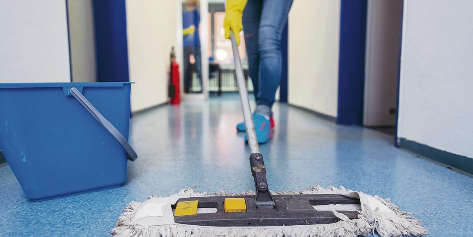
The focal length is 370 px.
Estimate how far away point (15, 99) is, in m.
0.726
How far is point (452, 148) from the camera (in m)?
0.985
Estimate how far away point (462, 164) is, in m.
0.954
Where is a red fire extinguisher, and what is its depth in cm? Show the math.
Pixel: (174, 80)
Edge pixels: (173, 47), (175, 104)
Span in the image = sqrt((175 - 173)^2 + (104 - 47)^2) = 57 px
Physical span: about 54.0 cm
Depth = focal length * physical span / span in the image = 370 * 54.0 / 57 = 350.5 cm
